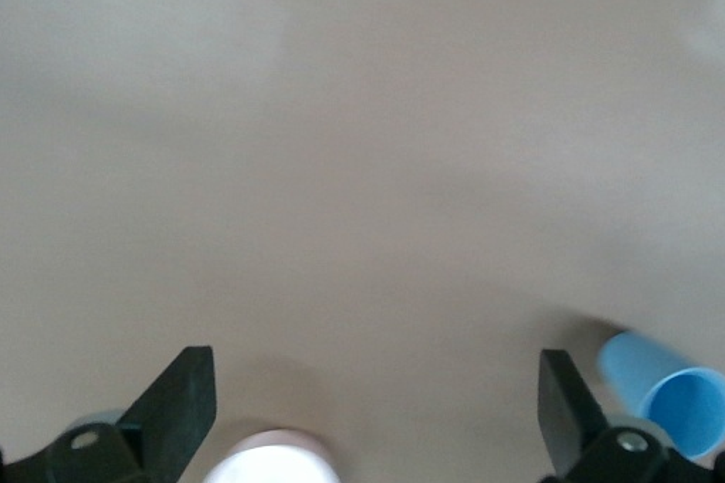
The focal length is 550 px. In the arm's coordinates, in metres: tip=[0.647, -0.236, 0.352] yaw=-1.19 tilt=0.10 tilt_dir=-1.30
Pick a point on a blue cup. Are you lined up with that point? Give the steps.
Blue cup: at (705, 398)
Going straight down, the gripper lands at: (363, 204)
Offset right in the picture ≈ 0.288 m
Offset up in the picture ≈ -0.166 m
Picture right, in the arm's axes = (cos(yaw), sin(yaw)) = (cos(-1.19), sin(-1.19)) = (0.372, -0.928)
Picture up, in the arm's axes = (-sin(yaw), cos(yaw)) = (0.928, 0.372)
Move = offset right · picture right + offset up · picture up = 0.288 · (0.372, -0.928) + (-0.166) · (0.928, 0.372) = (-0.047, -0.329) m
New position = tip + move = (0.647, -0.236) + (-0.047, -0.329) = (0.600, -0.565) m
Length of the move = √((-0.047)² + (-0.329)²) = 0.332 m
Lined up (within 0.02 m)? 0.332 ≥ 0.02, so no
